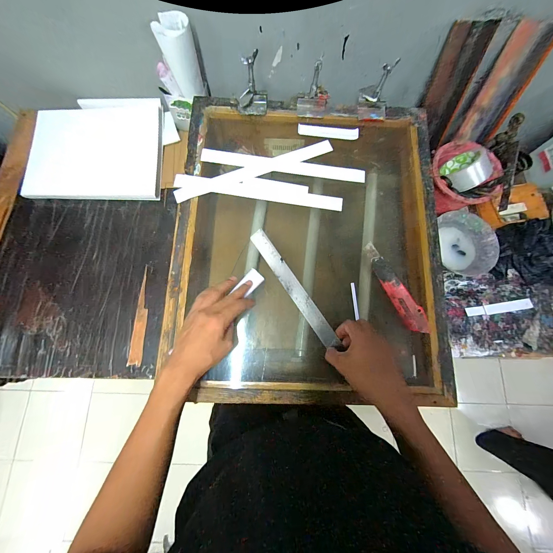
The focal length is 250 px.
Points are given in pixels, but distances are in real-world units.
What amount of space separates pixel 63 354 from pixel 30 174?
46.5cm

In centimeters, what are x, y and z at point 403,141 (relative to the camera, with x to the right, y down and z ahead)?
(28.3, -30.2, 55.4)

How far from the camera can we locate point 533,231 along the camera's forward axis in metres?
0.59

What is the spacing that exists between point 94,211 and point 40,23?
0.56 m

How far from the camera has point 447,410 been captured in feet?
4.12

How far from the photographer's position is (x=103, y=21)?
0.76 meters

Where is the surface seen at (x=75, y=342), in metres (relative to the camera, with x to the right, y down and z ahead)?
(-0.452, 0.148, 0.558)

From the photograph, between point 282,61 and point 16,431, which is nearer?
point 282,61

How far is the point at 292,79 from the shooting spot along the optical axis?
58.6cm

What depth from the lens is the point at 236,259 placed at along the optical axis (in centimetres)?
58.9

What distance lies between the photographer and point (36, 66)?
71.8 centimetres

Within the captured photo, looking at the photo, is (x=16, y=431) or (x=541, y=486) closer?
(x=541, y=486)

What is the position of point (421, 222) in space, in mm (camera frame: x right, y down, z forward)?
(286, -106, 488)

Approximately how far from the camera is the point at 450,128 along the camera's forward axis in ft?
2.02

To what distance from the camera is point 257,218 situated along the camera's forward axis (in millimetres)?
570

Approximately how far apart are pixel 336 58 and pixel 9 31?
0.84 m

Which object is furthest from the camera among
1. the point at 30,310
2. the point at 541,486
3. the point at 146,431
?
the point at 541,486

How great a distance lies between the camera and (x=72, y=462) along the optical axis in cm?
118.0

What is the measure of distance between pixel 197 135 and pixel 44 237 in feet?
1.55

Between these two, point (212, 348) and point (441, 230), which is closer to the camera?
point (212, 348)

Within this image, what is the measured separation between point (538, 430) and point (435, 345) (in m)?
1.42

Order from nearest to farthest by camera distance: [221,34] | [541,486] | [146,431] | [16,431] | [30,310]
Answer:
[146,431], [221,34], [30,310], [541,486], [16,431]

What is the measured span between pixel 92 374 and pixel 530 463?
1763mm
